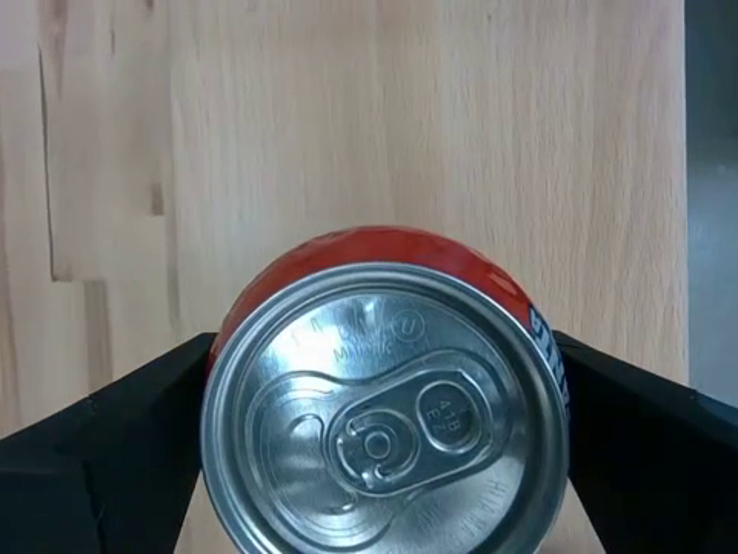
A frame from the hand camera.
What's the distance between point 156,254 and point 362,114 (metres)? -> 0.222 m
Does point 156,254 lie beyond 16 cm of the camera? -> Yes
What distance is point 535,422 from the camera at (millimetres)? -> 80 mm
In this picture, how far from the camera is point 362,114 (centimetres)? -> 19.3 cm
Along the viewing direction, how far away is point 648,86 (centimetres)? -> 19.2 cm
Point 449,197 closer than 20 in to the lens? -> Yes
